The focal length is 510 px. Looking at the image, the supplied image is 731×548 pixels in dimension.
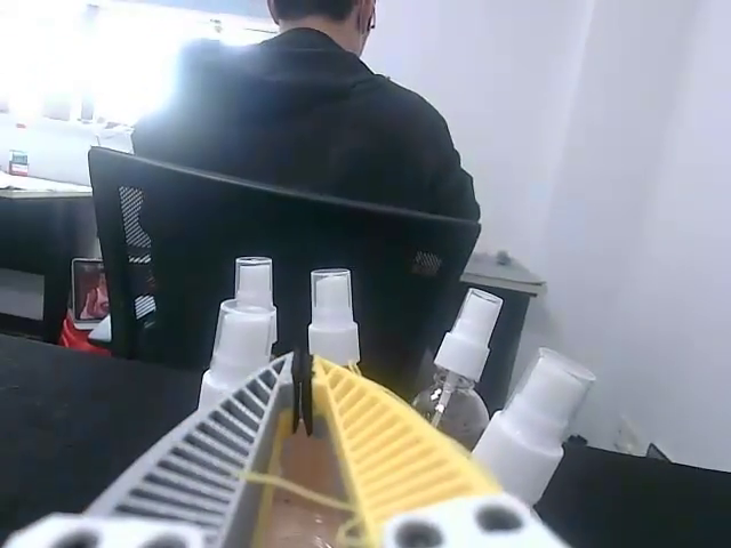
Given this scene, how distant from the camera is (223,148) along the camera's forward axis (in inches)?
24.37

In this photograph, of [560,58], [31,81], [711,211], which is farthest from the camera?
[31,81]

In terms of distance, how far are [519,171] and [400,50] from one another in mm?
576

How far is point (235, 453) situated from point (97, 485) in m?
0.313

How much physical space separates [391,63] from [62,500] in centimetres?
170.5

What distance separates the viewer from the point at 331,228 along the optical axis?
57.5cm

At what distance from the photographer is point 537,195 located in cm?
175.1

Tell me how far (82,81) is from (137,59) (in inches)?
10.84

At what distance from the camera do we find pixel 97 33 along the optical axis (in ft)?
7.509

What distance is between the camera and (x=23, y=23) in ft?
7.594

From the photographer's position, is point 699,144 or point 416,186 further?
point 699,144

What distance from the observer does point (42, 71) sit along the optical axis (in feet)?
7.650

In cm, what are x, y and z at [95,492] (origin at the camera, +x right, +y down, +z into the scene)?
(-17.5, 14.0, 33.5)

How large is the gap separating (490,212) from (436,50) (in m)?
0.574

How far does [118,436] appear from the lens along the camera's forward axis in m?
0.413

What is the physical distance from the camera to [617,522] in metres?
0.382

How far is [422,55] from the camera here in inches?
68.85

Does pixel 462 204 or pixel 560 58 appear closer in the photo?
pixel 462 204

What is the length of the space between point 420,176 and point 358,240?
4.42 inches

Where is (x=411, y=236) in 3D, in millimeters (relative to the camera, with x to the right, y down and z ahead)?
(52, -44, 575)

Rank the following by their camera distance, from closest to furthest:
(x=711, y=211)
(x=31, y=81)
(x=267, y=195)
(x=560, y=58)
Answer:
(x=267, y=195) → (x=711, y=211) → (x=560, y=58) → (x=31, y=81)

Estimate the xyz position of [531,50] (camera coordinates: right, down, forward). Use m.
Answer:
(0.548, -0.744, 1.709)
